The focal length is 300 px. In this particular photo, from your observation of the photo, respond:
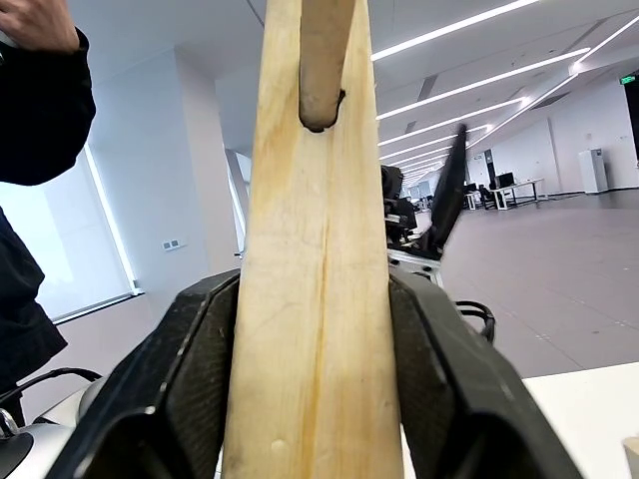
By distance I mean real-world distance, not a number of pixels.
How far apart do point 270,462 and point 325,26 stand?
0.10 m

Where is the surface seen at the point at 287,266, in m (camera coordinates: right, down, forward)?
(-0.008, 0.002, 0.083)

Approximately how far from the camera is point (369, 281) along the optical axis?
8.2 centimetres

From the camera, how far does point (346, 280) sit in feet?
0.27

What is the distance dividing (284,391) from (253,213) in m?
0.05

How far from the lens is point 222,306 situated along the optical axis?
7.5cm

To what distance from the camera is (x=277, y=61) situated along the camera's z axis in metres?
0.10

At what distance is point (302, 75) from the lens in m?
0.09

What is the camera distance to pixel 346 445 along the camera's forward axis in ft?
0.23

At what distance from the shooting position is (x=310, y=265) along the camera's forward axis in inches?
3.25

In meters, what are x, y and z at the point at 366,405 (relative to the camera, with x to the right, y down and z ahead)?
(0.012, 0.035, 0.072)

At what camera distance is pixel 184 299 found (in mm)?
70

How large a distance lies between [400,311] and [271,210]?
46 mm

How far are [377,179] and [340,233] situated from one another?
0.02 meters

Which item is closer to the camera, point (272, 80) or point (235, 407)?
point (235, 407)

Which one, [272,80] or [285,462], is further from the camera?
[272,80]
